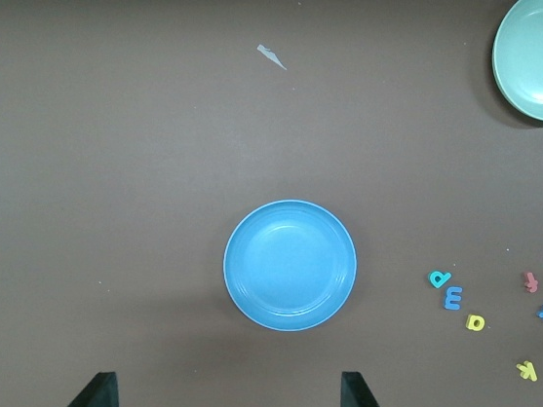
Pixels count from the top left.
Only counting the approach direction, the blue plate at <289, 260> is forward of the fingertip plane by 41.6 cm.
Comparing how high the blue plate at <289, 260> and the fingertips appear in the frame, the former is higher.
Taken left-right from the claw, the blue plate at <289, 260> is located 6.2 cm to the right.
